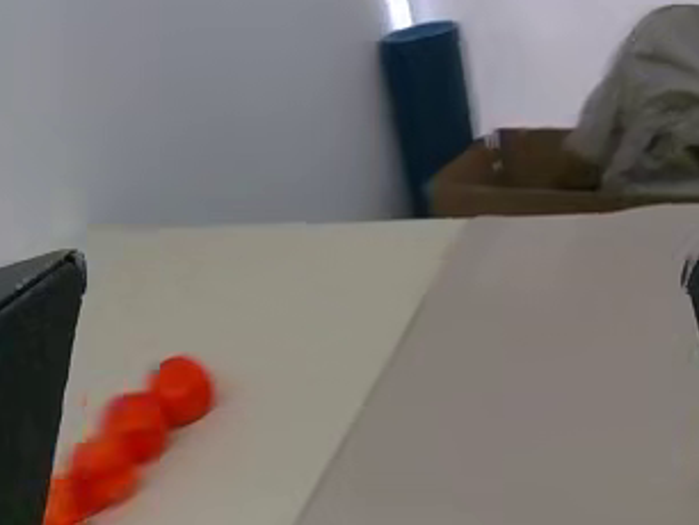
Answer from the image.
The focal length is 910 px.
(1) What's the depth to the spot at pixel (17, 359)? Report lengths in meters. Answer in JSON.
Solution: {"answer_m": 0.081}
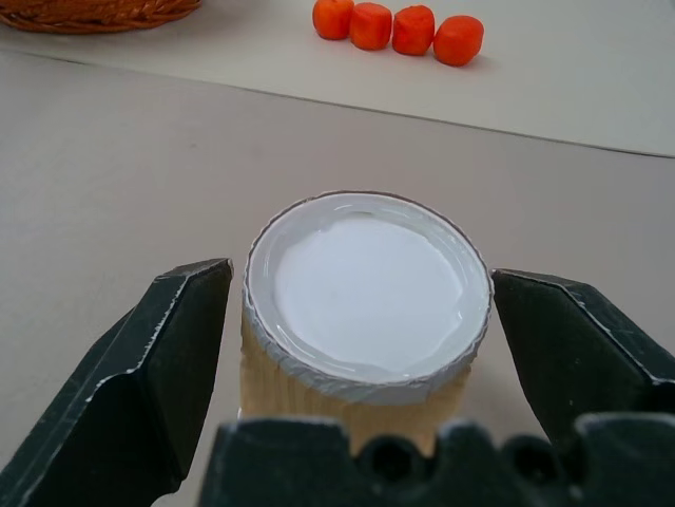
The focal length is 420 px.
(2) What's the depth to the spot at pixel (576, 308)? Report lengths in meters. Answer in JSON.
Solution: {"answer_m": 0.070}
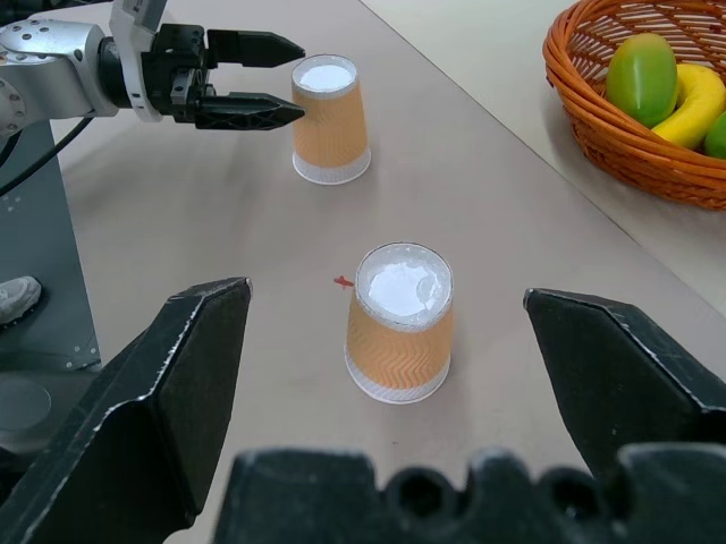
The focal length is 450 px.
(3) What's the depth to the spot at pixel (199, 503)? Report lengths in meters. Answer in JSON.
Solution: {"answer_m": 0.070}
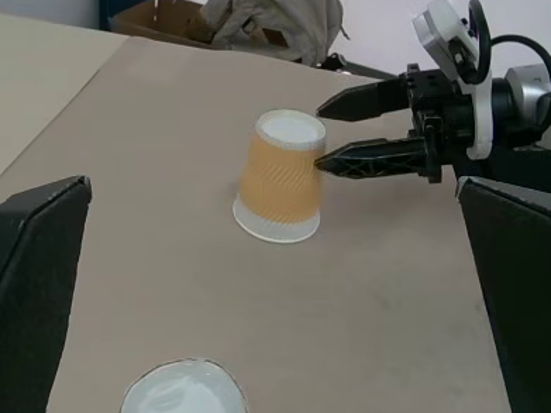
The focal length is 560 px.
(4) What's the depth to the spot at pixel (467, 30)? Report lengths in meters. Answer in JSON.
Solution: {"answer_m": 0.362}
